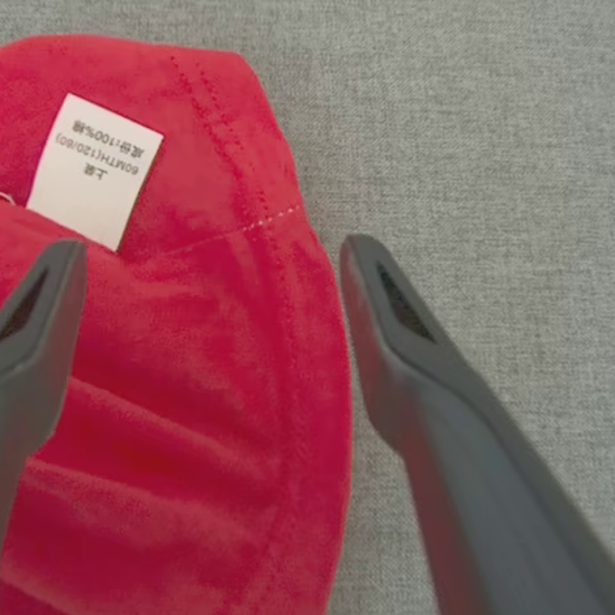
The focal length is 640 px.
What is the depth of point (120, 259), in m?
0.160
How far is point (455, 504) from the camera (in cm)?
6.8
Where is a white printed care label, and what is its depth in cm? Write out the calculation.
Position in the image: (103, 146)
Edge pixels: (43, 150), (139, 191)
Size in pixels = sqrt((139 - 43)^2 + (191 - 150)^2) = 104 px
True size ≈ 2.6 cm
Distance from the camera = focal length * true size / size in pixels = 640 * 2.6 / 104 = 16.0 cm
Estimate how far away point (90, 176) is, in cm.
15.8
